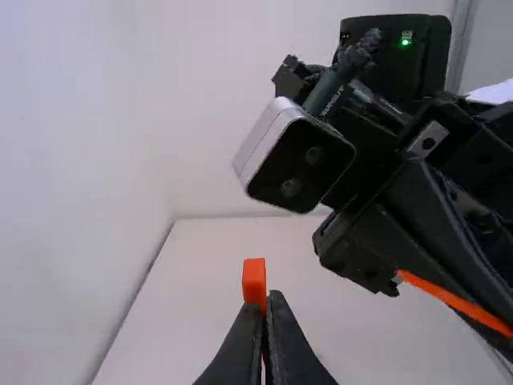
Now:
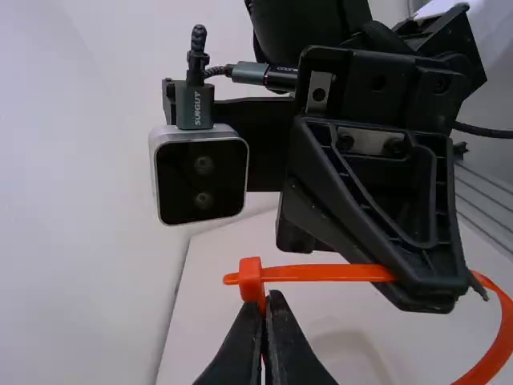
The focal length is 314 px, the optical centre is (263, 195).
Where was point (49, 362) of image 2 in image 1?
[20, 301]
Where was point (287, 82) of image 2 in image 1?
moved
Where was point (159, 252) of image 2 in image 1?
[145, 225]
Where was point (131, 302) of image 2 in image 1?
[107, 266]
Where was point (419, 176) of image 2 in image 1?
moved
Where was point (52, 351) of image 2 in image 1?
[26, 292]
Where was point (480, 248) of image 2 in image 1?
[445, 310]
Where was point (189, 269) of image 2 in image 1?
[168, 250]
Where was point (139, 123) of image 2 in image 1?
[163, 96]
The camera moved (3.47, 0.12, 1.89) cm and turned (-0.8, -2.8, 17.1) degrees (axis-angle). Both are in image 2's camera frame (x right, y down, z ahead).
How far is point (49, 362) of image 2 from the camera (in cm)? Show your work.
Match in image 1: (20, 301)
Lens distortion: small
Corrected for the turn = (20, 301) rotated by (0.8, 2.8, -17.1) degrees = (84, 355)
Shift in x = 84 - 49 = 35 px
Pixels from centre = 84 - 263 = -179 px
Depth = (focal length * move right - pixels from centre * move ahead) / shift = (314 * 3.47 - (-179) * 1.89) / 35 = (1089.58 - (-338.31)) / 35 = 1427.89 / 35 = 40.8 cm
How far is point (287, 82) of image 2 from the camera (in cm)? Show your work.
Match in image 1: it moved, so can't triangulate
Estimated depth ~ 17.0 cm
